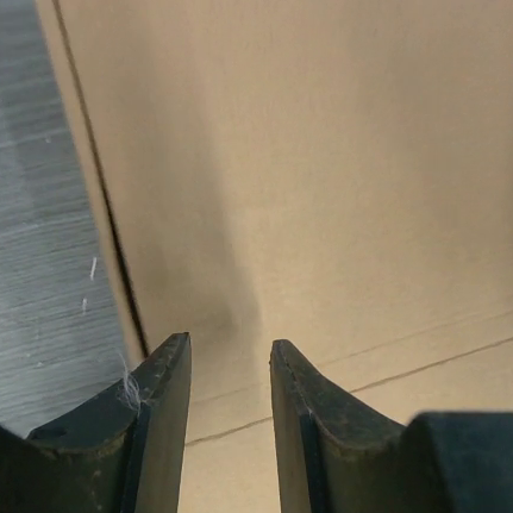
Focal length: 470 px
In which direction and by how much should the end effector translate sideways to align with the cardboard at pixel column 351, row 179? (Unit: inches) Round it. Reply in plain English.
The side-to-side move that centers the gripper on the cardboard at pixel column 351, row 179 is 2 inches right.
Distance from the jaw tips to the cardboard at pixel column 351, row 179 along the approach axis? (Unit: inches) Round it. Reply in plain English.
The along-axis distance from the fingertips to the cardboard at pixel column 351, row 179 works out to 3 inches.
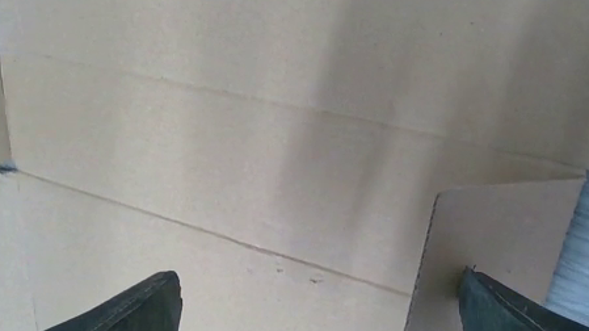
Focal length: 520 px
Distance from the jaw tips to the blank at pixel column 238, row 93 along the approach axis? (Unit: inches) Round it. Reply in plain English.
The along-axis distance from the fingertips to the blank at pixel column 238, row 93 works out to 3 inches.
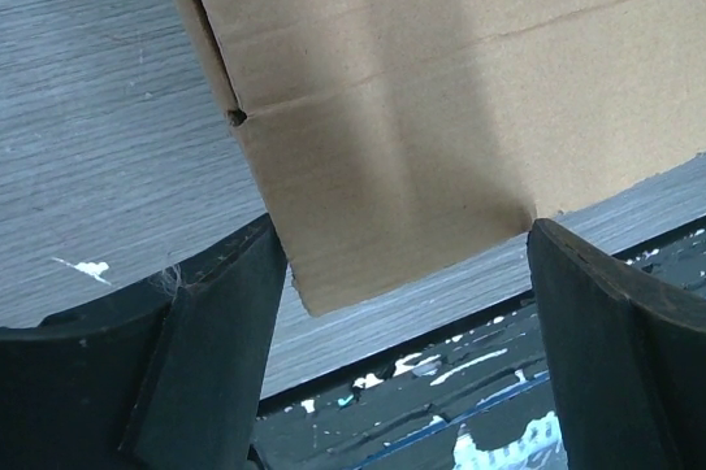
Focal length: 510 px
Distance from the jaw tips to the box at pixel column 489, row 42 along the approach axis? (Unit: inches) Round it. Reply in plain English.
The along-axis distance from the fingertips to the box at pixel column 489, row 42 works out to 1 inch.
